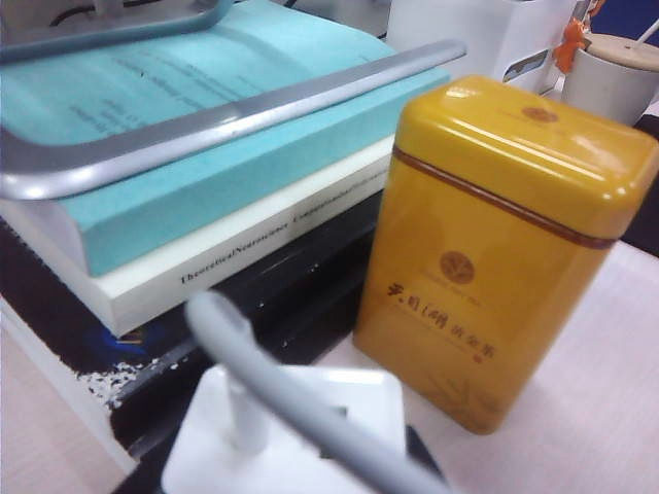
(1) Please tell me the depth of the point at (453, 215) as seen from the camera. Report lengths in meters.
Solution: I'd say 0.168 m.
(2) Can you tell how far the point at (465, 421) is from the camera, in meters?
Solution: It's 0.214 m away.
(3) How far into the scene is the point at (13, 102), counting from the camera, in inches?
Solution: 7.8 in or so.
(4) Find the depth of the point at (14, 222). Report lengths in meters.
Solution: Around 0.200 m.
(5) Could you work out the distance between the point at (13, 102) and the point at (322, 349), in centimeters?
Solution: 17.7 cm
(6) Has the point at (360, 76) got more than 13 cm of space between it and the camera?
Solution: yes
